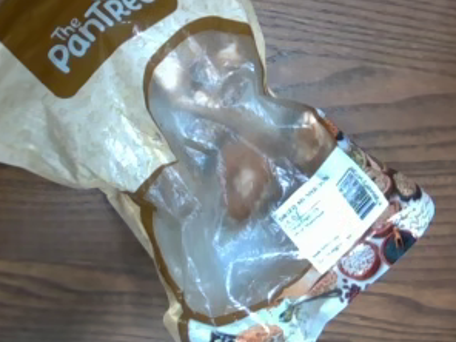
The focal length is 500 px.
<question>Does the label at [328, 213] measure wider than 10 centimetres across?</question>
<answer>no</answer>
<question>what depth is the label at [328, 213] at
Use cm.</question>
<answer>23.2 centimetres</answer>
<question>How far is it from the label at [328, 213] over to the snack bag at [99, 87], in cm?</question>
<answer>11.8 centimetres</answer>
